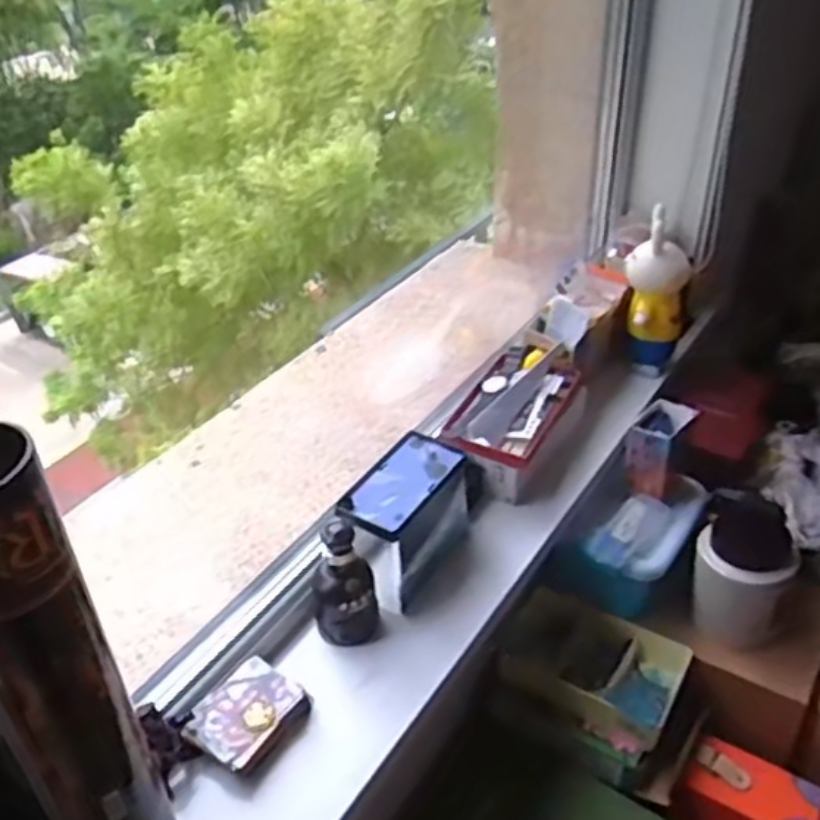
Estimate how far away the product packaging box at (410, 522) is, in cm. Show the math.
Endpoints: (465, 456), (374, 577)
True size ≈ 15.6 cm
Apparent size = sqrt((465 - 374)^2 + (577 - 456)^2) = 151 px
Focal length ≈ 850 px
Depth = focal length * true size / apparent size = 850 * 15.6 / 151 = 87.8 cm
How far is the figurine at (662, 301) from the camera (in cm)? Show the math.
Endpoints: (657, 204), (657, 376)
True size ≈ 22.7 cm
Apparent size = 376 - 204 = 172 px
Depth = focal length * true size / apparent size = 850 * 22.7 / 172 = 112.2 cm
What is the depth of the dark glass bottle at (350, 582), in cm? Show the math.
Endpoints: (330, 519), (353, 646)
True size ≈ 12.2 cm
Apparent size = sqrt((353 - 330)^2 + (646 - 519)^2) = 129 px
Depth = focal length * true size / apparent size = 850 * 12.2 / 129 = 80.4 cm
